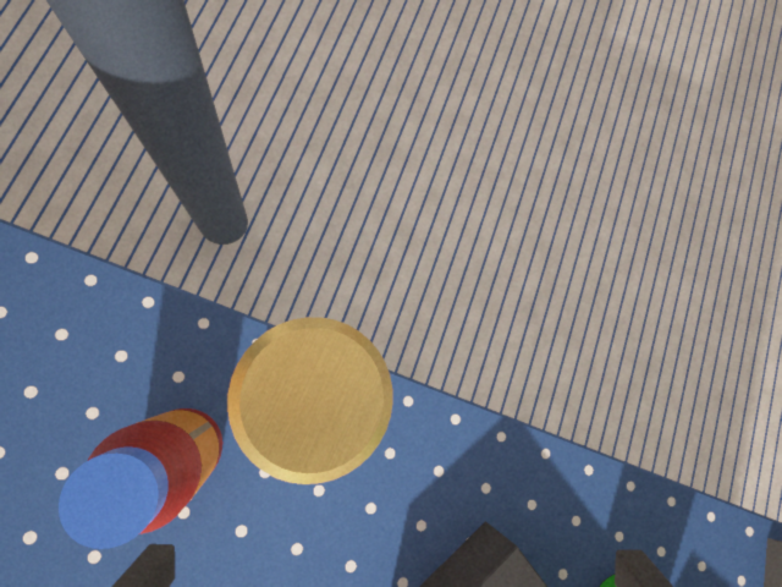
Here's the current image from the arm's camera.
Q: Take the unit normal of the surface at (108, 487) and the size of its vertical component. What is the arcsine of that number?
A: 90 degrees
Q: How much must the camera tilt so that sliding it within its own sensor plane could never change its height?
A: 15 degrees
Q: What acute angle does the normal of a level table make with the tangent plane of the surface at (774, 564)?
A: 0 degrees
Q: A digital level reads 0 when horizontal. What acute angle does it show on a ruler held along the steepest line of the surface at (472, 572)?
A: 90 degrees
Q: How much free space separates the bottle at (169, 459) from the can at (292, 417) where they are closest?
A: 0.025 metres
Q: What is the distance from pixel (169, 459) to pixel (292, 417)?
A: 0.068 metres
